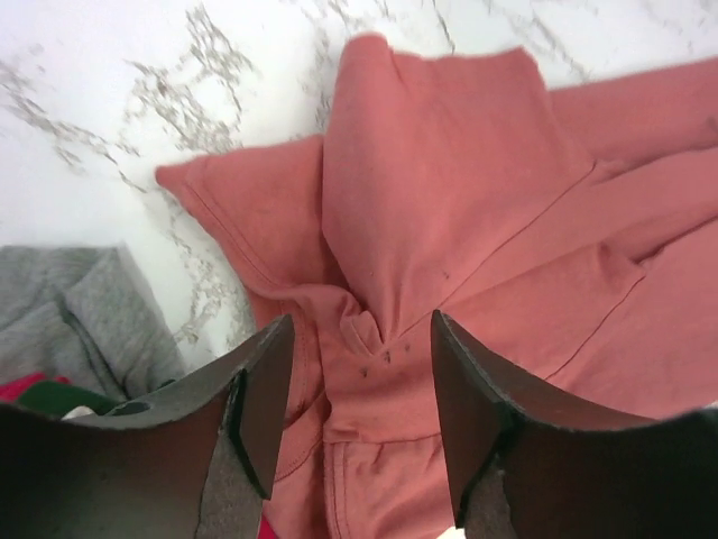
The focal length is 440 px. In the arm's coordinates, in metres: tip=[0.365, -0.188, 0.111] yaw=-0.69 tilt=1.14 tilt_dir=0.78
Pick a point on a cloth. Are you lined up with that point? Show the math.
Cloth: pixel (465, 190)
Spot straight below the gripper: (331, 344)
Error right in the picture ≈ 0.076 m
Error up in the picture ≈ 0.090 m
Picture right, in the arm's axes = (cos(yaw), sin(yaw)) = (cos(-0.69), sin(-0.69)) = (0.771, -0.637)
Picture up, in the arm's axes = (-sin(yaw), cos(yaw)) = (0.637, 0.771)
Move = error right × picture right + error up × picture up = 0.076 × (0.771, -0.637) + 0.090 × (0.637, 0.771) = (0.116, 0.021) m
New position = tip + move = (0.365, -0.188) + (0.116, 0.021) = (0.481, -0.167) m
Distance to move = √(0.116² + 0.021²) = 0.118 m
Lined up (within 0.02 m)? 0.118 ≥ 0.02, so no
